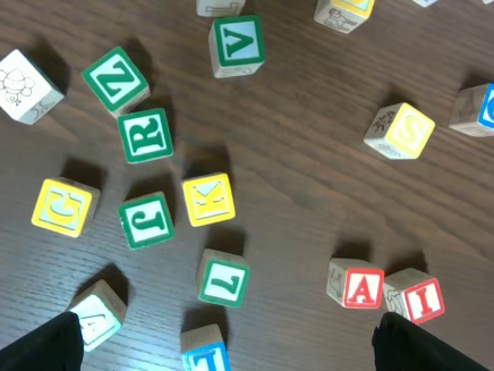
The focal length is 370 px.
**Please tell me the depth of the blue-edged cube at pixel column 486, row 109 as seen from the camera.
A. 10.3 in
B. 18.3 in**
A

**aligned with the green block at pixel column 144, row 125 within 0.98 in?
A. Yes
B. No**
B

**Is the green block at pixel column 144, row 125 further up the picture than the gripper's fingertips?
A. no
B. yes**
B

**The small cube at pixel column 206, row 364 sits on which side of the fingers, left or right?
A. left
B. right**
A

